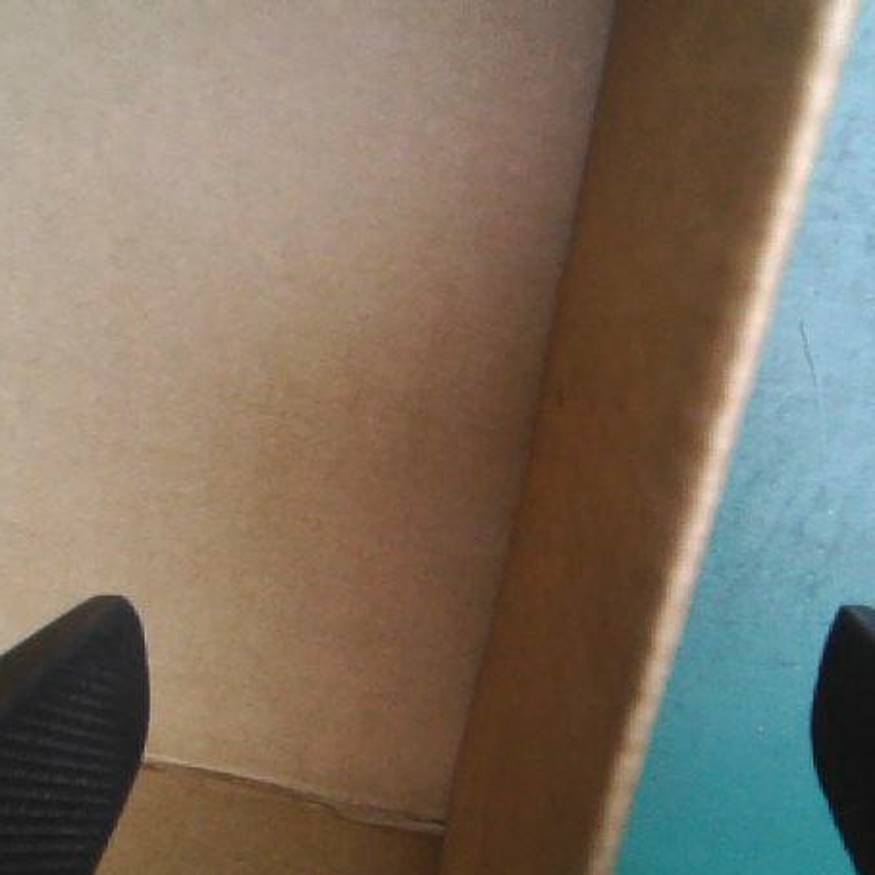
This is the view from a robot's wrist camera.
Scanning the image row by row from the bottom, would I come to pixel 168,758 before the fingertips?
Yes.
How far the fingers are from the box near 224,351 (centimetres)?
Looks like 9.3 cm.
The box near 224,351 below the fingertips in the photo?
No.
